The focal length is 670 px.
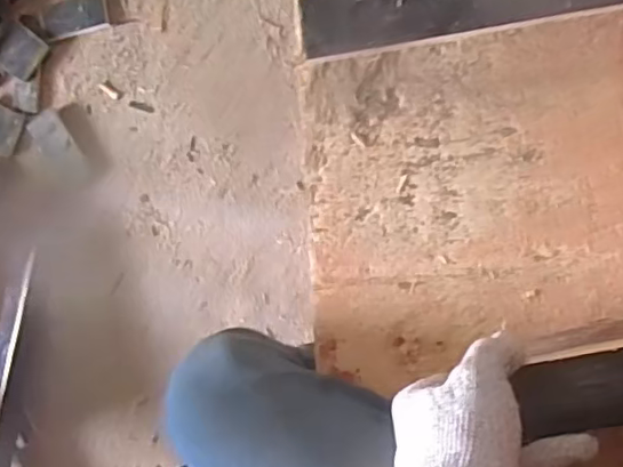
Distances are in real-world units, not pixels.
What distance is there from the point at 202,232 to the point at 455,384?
0.899 m

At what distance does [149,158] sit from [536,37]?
89.7cm

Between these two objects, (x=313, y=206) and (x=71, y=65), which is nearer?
(x=313, y=206)

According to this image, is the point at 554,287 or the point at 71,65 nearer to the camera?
the point at 554,287

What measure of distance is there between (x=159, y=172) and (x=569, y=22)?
89.9 cm

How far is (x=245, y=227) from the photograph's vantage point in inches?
46.97

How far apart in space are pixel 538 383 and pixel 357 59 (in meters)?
0.253

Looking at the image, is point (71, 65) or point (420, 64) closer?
point (420, 64)

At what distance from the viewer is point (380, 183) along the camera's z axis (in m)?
0.479

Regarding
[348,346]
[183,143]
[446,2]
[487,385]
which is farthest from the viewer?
[183,143]

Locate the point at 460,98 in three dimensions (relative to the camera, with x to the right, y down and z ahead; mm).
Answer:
(103, -93, 464)

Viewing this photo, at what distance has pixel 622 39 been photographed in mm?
436

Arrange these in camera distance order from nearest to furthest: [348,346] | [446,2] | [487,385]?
1. [487,385]
2. [446,2]
3. [348,346]

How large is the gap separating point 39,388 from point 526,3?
1.109 meters

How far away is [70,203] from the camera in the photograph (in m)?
1.246

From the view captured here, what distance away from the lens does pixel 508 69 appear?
45.5cm

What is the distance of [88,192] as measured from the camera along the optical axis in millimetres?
1247

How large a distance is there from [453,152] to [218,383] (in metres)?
0.227

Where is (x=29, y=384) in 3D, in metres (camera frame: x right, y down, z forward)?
(-0.513, 0.274, 1.224)

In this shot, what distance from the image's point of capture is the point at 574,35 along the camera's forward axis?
17.45 inches

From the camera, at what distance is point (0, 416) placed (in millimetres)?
1197

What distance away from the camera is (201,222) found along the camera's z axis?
1209mm

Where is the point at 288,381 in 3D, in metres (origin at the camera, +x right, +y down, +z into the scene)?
(-0.016, 0.102, 0.458)
